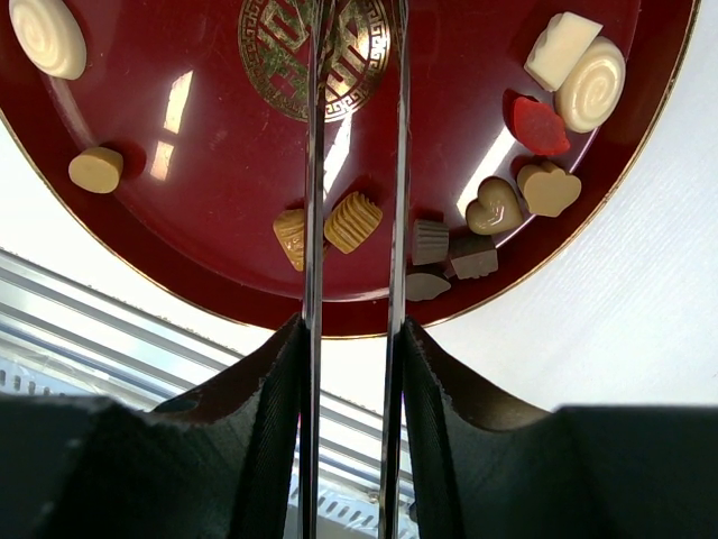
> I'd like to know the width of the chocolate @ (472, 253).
0.9 in
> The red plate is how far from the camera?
8.5 in
